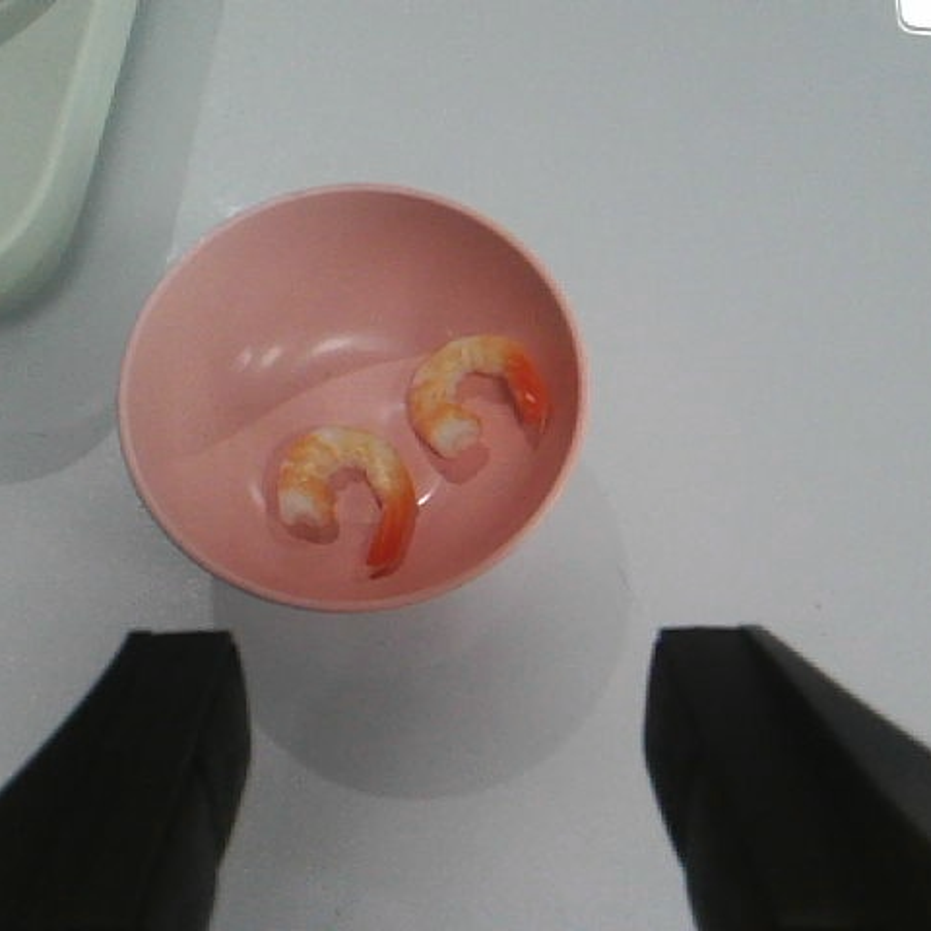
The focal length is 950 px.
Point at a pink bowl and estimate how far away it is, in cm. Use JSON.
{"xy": [295, 321], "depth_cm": 32.2}
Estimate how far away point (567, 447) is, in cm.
27.1
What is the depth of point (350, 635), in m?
0.308
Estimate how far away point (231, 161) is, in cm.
37.8
